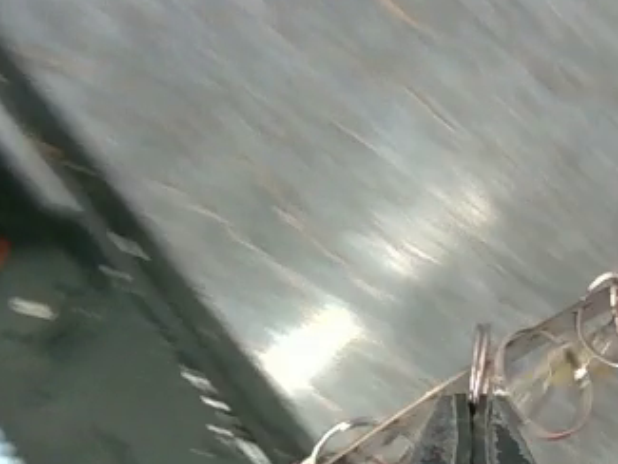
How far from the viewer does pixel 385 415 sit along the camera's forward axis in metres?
0.43

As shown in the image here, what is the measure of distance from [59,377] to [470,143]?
26.3cm

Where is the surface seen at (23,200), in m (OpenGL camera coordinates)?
(-0.158, 0.016, -0.515)

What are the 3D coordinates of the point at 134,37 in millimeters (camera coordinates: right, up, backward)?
(-95, 109, -511)

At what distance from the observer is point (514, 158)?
422 mm

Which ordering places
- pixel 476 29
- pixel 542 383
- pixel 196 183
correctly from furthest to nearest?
pixel 196 183, pixel 476 29, pixel 542 383

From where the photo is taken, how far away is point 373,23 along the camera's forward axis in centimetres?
46.1

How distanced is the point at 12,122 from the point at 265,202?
164 millimetres

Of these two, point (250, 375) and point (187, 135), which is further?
point (187, 135)

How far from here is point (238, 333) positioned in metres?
0.46

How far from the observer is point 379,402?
42.8 centimetres

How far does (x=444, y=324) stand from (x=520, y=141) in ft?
0.34

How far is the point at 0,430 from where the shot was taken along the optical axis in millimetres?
498

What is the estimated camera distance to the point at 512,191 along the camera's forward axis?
1.379 ft

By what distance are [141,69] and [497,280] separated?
9.37 inches

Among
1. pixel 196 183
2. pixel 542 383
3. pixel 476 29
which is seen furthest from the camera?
pixel 196 183

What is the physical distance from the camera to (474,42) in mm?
440

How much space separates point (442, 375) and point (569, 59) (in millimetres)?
178

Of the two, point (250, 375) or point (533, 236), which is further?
point (250, 375)

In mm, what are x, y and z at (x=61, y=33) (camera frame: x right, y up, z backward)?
(-138, 113, -528)

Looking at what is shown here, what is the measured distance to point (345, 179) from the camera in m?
0.45

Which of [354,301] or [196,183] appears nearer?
[354,301]

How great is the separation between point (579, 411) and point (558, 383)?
0.02 metres
